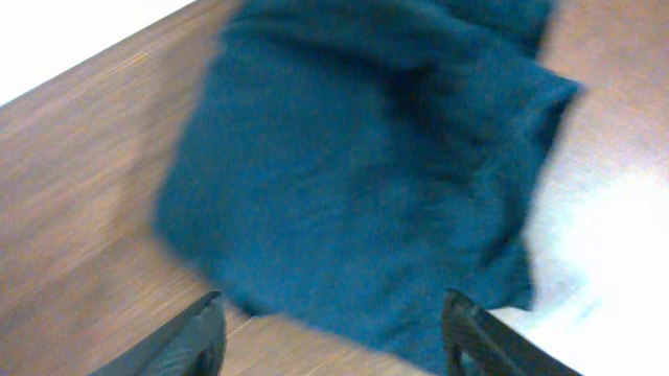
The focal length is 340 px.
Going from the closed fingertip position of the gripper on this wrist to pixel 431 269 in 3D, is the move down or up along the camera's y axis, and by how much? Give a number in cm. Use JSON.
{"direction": "down", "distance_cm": 2.4}

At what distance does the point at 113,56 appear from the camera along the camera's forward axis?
288 millimetres

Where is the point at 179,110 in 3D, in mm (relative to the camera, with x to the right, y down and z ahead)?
(-129, -65, 279)

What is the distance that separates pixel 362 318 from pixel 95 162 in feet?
0.777

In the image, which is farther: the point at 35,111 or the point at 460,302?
the point at 35,111

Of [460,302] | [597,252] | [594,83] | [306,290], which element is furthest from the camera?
[594,83]

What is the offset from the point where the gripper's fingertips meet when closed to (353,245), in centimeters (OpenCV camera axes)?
(1.4, 0.7, 14.8)

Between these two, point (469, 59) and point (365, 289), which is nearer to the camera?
point (365, 289)

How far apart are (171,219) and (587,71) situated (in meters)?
0.372

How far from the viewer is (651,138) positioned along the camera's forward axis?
285 millimetres

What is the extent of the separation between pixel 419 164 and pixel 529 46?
158mm

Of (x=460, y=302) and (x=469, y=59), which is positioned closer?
(x=460, y=302)

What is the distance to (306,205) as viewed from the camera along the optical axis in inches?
9.92

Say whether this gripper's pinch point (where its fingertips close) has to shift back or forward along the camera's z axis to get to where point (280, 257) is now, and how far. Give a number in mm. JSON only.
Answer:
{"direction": "forward", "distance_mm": 146}

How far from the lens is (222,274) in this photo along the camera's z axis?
0.237 meters

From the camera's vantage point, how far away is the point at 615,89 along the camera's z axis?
29.6 cm

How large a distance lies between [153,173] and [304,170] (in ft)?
0.393

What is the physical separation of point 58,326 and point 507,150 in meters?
0.349

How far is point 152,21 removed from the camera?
0.972 ft

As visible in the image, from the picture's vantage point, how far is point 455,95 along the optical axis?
0.889 feet

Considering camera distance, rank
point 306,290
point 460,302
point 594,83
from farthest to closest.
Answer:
1. point 594,83
2. point 306,290
3. point 460,302

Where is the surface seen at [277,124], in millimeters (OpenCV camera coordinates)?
(-45, -50, 264)

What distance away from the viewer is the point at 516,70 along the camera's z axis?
0.272 meters

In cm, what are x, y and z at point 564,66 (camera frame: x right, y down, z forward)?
(20.5, -10.9, 30.0)

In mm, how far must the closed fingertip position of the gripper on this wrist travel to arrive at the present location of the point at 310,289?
146

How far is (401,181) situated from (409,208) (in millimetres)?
22

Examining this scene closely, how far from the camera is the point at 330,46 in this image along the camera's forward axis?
0.283 metres
